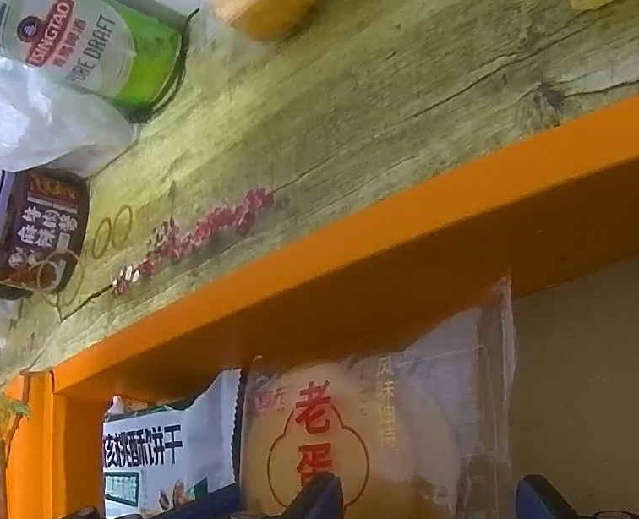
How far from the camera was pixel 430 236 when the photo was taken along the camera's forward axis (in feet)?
0.503

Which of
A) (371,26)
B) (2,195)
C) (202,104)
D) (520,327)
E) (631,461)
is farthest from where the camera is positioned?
(2,195)

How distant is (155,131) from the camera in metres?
0.421

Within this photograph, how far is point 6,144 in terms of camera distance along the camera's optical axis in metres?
0.390

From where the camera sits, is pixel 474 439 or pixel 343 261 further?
pixel 343 261

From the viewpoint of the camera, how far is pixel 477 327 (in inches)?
6.35

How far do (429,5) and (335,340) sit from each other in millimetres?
145

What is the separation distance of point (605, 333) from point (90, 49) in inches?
13.87

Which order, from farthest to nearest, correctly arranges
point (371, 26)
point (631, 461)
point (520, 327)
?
point (371, 26)
point (520, 327)
point (631, 461)

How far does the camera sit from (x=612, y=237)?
148mm

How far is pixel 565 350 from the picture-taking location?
16.6cm

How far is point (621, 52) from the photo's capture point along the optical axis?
180 mm

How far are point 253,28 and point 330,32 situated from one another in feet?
0.139

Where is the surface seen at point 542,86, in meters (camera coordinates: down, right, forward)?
(-0.060, 0.073, 0.200)

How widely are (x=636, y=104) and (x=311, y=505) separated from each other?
0.105m

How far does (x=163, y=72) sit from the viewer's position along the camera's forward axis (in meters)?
0.412

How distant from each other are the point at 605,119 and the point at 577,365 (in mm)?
72

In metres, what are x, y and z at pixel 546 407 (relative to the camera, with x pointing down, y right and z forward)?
(0.041, 0.063, 0.166)

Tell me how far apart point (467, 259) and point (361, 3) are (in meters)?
0.177

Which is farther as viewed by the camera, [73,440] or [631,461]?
[73,440]

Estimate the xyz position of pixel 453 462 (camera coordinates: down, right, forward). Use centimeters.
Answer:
(5.0, 3.2, 14.8)

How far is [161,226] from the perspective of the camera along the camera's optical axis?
0.373 metres

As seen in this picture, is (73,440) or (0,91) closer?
(73,440)
